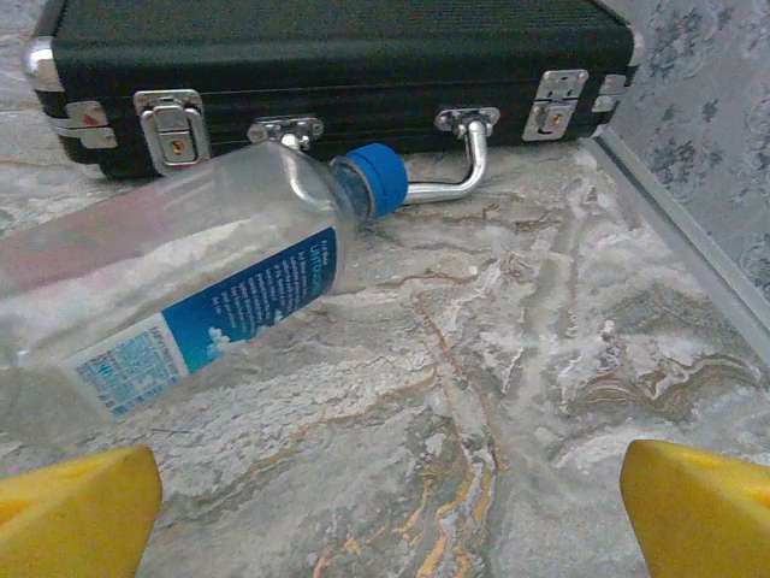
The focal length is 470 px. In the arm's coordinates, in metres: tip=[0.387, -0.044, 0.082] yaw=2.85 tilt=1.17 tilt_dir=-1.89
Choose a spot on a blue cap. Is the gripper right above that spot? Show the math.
Blue cap: pixel (378, 161)
Spot straight below the gripper: (376, 548)
Gap right in the image ≈ -0.003 m
Gap up in the image ≈ 0.134 m
Image right, in the arm's axes = (cos(yaw), sin(yaw)) = (cos(2.85), sin(2.85)) = (-0.958, 0.287)
Image up, in the arm's axes = (-sin(yaw), cos(yaw)) = (-0.287, -0.958)
Move = gap right * image right + gap up * image up = -0.003 * (-0.958, 0.287) + 0.134 * (-0.287, -0.958) = (-0.036, -0.129) m
Target = tip + move = (0.387, -0.044) + (-0.036, -0.129) = (0.351, -0.173) m
Distance to move = sqrt((-0.036)^2 + (-0.129)^2) = 0.134 m
Lined up (within 0.02 m)? 0.134 >= 0.02, so no
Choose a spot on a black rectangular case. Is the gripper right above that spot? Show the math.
Black rectangular case: pixel (150, 87)
Spot straight below the gripper: (376, 548)
Gap right in the image ≈ -0.100 m
Gap up in the image ≈ 0.159 m
Image right, in the arm's axes = (cos(yaw), sin(yaw)) = (cos(2.85), sin(2.85)) = (-0.958, 0.287)
Image up, in the arm's axes = (-sin(yaw), cos(yaw)) = (-0.287, -0.958)
Move = gap right * image right + gap up * image up = -0.100 * (-0.958, 0.287) + 0.159 * (-0.287, -0.958) = (0.050, -0.181) m
Target = tip + move = (0.387, -0.044) + (0.050, -0.181) = (0.437, -0.225) m
Distance to move = sqrt(0.050^2 + (-0.181)^2) = 0.188 m
Lined up (within 0.02 m)? 0.188 >= 0.02, so no
